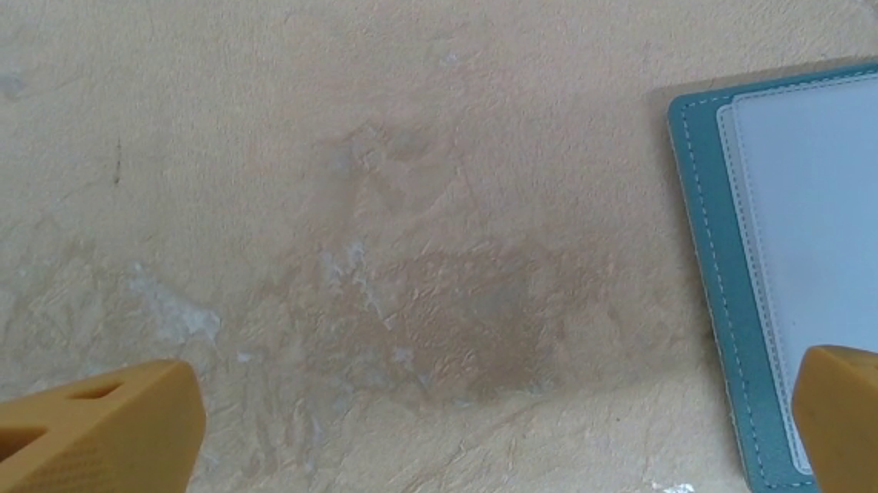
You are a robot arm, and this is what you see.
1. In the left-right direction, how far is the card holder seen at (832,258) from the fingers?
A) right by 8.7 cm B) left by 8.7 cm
A)
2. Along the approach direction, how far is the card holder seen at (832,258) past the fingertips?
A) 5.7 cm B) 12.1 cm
A)
